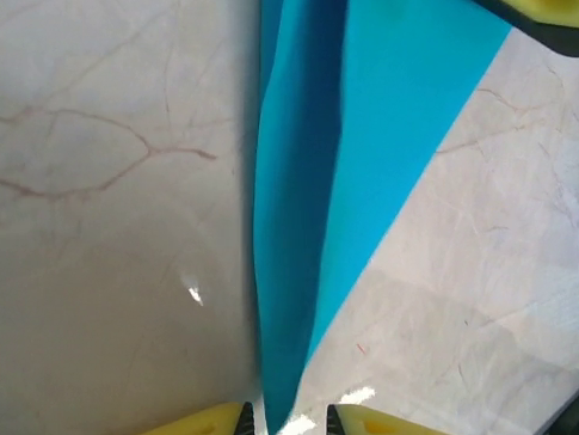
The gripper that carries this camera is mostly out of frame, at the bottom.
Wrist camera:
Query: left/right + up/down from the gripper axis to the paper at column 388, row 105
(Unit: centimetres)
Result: right 2.2, up 5.5
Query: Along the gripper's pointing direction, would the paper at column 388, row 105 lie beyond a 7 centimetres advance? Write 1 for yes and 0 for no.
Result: 0
